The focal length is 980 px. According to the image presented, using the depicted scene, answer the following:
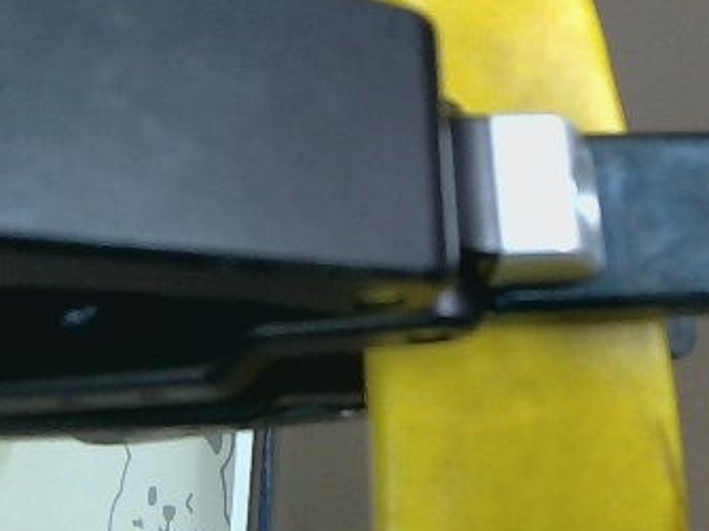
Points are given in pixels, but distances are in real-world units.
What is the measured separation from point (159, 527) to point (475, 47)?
485 mm

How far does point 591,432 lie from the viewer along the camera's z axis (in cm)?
10.1

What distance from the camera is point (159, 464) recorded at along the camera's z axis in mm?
552

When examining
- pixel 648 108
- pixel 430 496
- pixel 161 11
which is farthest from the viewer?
pixel 648 108

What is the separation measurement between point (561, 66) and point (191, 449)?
0.458 metres

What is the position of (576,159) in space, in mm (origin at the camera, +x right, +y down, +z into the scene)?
(21, -10, 90)

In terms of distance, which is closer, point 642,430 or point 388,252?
point 388,252

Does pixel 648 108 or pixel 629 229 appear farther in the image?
pixel 648 108

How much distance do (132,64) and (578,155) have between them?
0.136 feet

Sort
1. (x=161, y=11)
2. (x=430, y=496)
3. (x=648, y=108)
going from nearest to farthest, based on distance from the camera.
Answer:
(x=161, y=11) < (x=430, y=496) < (x=648, y=108)

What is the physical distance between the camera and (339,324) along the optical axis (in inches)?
3.66

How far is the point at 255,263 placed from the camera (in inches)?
3.04

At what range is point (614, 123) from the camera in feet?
0.343

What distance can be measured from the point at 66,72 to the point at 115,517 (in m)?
0.536

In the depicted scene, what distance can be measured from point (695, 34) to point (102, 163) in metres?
0.315

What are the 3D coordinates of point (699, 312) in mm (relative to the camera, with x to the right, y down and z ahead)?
(34, 5, 95)

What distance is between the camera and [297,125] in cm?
7.9

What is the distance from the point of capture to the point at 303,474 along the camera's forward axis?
47.0cm

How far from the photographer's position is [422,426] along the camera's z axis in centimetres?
10.1

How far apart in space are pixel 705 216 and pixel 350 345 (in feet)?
0.123

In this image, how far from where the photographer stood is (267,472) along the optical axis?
49.0cm

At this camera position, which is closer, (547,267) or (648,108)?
(547,267)

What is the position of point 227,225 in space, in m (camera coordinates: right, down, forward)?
(-0.010, -0.003, 0.076)
